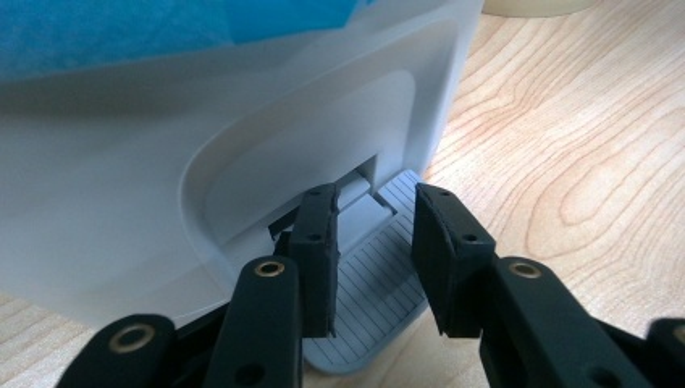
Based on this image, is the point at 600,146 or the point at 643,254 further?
the point at 600,146

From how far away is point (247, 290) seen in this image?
0.200 ft

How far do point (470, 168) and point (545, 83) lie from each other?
0.258ft

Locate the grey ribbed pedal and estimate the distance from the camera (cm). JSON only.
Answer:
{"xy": [375, 298], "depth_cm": 9.5}

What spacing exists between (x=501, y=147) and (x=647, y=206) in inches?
2.24

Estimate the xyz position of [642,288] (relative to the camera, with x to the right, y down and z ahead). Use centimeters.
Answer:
(9.8, 3.1, 11.4)

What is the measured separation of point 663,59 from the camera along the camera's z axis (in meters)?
0.19

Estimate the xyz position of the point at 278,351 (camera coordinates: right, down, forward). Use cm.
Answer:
(-0.9, 2.2, 4.9)

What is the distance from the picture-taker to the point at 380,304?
0.10 m

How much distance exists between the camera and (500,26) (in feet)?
0.72

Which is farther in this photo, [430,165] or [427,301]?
[430,165]

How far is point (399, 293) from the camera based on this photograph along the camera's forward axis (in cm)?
9.7

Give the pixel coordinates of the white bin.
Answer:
(162, 162)

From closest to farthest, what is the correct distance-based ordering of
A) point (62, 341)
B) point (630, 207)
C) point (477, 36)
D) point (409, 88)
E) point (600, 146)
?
1. point (409, 88)
2. point (62, 341)
3. point (630, 207)
4. point (600, 146)
5. point (477, 36)

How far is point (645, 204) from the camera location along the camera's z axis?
0.13 meters

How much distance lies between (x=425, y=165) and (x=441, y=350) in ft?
0.21

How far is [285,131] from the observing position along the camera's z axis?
6.8 centimetres

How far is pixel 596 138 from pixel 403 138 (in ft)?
0.37

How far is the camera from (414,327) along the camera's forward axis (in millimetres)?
97
